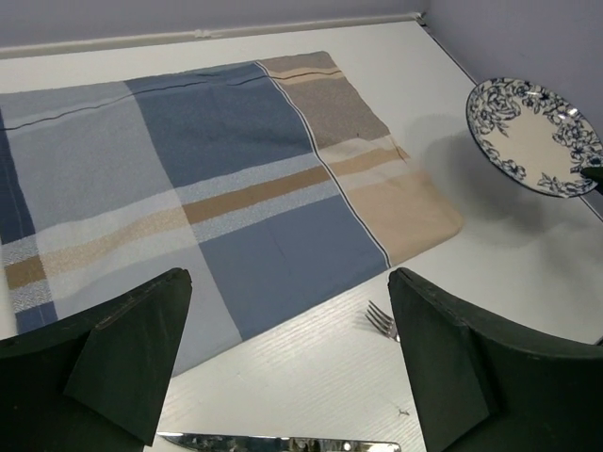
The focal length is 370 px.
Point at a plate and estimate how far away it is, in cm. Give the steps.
Position in the image: (532, 137)
Endpoints: (468, 97), (585, 167)
Span in the image = sqrt((585 - 468)**2 + (167 - 97)**2) = 136 px
Physical span ~ 19.4 cm
Distance from the camera = focal length * physical span / span in the image = 370 * 19.4 / 136 = 52.8 cm
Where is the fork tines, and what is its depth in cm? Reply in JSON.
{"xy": [379, 321], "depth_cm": 43.3}
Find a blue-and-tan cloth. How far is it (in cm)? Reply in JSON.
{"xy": [208, 188], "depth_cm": 46.0}
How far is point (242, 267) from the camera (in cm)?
42.2
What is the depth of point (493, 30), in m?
0.750
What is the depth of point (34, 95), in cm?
46.6
